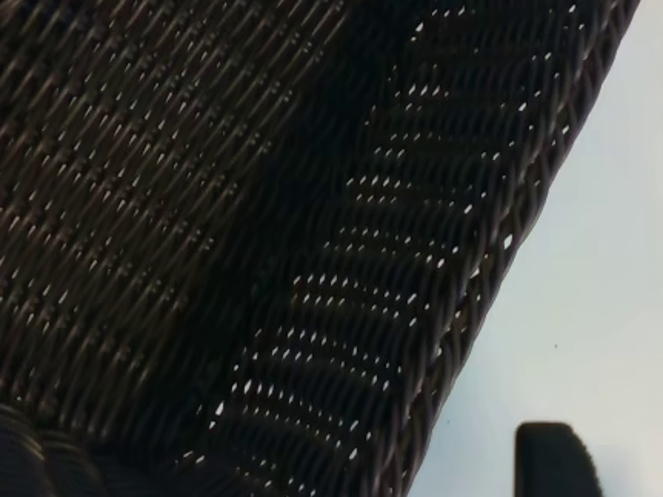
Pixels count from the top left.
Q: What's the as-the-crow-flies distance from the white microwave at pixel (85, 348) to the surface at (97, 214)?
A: I can't tell, because I don't see any white microwave.
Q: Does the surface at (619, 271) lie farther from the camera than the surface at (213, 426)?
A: yes
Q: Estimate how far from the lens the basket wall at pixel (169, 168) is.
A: roughly 26.4 centimetres
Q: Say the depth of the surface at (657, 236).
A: roughly 39.7 centimetres
